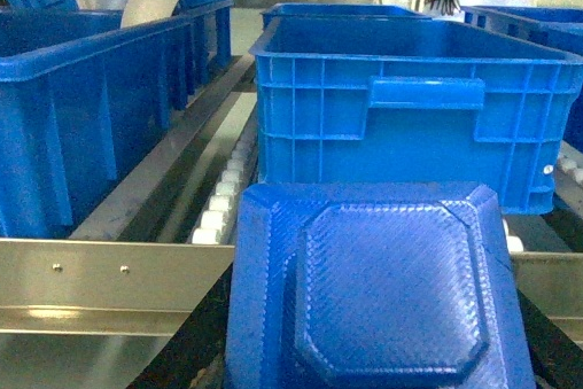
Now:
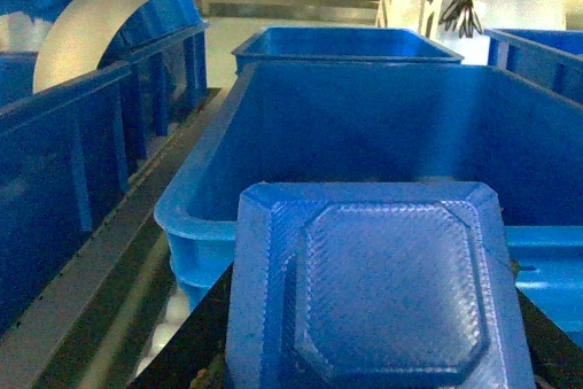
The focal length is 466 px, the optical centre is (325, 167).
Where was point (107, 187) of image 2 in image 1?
[175, 103]
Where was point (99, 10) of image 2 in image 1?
out of view
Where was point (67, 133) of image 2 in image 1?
[159, 54]
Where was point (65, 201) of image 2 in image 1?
[156, 101]
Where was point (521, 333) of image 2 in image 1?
on the gripper
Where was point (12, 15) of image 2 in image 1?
out of view
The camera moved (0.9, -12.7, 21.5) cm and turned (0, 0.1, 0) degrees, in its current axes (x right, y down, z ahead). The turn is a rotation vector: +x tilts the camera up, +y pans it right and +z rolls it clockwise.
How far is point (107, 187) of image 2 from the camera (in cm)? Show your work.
Match in image 1: (175, 103)
Lens distortion: small
Without the rotation = (175, 103) rotated by (0, -0.1, 0) degrees = (174, 103)
Parallax in y = 103 − 187 = -84 px
Pixels from centre = 103 − 167 = -64 px
Depth = (focal length × move down − pixels from centre × move ahead) ÷ parallax = (466 × (-12.7) − (-64) × 21.5) ÷ (-84) = (-5918.2 − (-1376)) ÷ (-84) = -4542.2 ÷ (-84) = 54.1 cm
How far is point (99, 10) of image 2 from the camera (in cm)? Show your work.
Match in image 1: out of view, so can't triangulate
Depth by eye ≈ 54.1 cm
